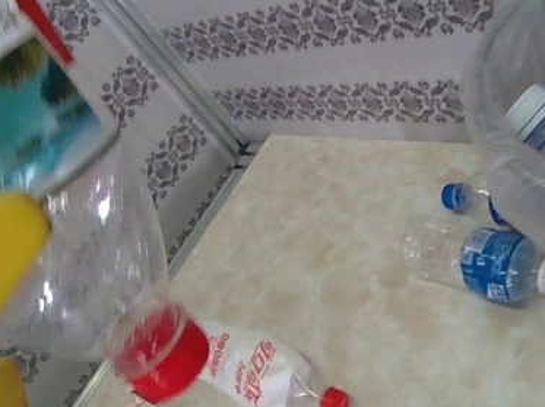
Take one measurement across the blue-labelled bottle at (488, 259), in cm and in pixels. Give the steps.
True span ≈ 6.5 cm
Endpoints: (482, 297), (493, 229)
Span in pixels = √((493 - 482)² + (297 - 229)²) = 69 px
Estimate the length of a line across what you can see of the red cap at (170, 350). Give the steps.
True span ≈ 3.0 cm
Endpoints: (132, 386), (198, 326)
Span in pixels = √((198 - 132)² + (386 - 326)²) = 89 px
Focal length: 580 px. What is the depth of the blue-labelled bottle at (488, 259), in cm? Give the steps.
Distance from the camera = focal length × true span / span in pixels = 580 × 6.5 / 69 = 54.6 cm
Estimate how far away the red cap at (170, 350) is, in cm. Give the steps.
Distance from the camera = focal length × true span / span in pixels = 580 × 3.0 / 89 = 19.6 cm
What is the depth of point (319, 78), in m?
0.769
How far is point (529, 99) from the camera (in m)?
0.337
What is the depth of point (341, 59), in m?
0.715
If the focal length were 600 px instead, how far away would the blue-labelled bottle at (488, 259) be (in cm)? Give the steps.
Distance from the camera = focal length × true span / span in pixels = 600 × 6.5 / 69 = 56.5 cm
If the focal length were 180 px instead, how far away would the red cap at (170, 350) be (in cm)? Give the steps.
Distance from the camera = focal length × true span / span in pixels = 180 × 3.0 / 89 = 6.1 cm
